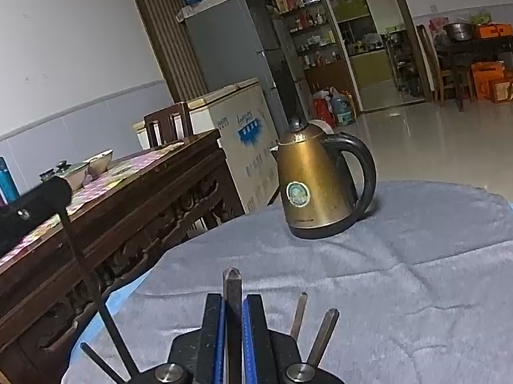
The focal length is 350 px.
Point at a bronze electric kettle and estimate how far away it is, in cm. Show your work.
Pixel: (320, 201)
Edges: (321, 128), (335, 233)
Apparent size = √((335 − 321)² + (233 − 128)²) = 106 px
Actual size ≈ 21.0 cm
Depth = focal length × actual size ÷ apparent size = 350 × 21.0 ÷ 106 = 69.3 cm
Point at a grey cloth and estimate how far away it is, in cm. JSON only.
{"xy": [454, 307], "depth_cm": 39.2}
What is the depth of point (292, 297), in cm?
56.0
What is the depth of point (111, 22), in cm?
224.1
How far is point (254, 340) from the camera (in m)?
0.098
